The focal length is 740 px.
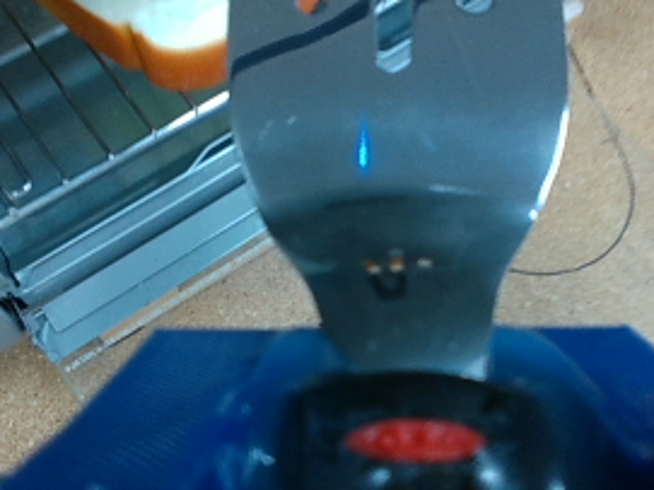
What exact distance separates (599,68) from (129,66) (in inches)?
12.05

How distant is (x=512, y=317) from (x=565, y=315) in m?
0.029

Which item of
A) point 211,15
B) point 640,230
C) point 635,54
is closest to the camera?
point 211,15

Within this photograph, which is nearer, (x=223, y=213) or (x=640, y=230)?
(x=223, y=213)

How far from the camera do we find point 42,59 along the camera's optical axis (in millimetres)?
293

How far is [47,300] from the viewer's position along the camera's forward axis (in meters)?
0.310

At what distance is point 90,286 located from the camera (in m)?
0.316

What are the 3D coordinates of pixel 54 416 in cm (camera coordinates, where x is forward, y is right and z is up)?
(36.5, -13.3, -8.3)

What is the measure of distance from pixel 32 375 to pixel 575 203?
30.4cm

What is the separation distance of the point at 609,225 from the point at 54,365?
1.004 ft

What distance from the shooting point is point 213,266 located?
1.190 feet

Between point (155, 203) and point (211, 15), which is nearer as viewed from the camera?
point (211, 15)

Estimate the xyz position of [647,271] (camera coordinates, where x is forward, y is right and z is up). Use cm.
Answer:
(40.4, 17.5, -1.4)

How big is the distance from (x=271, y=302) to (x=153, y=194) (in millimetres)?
103

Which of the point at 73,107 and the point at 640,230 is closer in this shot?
the point at 73,107

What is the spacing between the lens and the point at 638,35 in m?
0.471

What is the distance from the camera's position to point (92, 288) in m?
0.316

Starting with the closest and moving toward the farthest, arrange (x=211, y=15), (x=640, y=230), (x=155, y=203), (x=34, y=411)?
(x=211, y=15) → (x=155, y=203) → (x=34, y=411) → (x=640, y=230)

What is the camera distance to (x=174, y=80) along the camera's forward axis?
278 millimetres

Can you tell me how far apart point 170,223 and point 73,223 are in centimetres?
4.0

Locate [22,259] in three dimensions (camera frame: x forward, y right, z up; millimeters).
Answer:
(308, -125, -6)

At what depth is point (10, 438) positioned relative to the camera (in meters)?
0.361

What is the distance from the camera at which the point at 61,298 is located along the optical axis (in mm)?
313
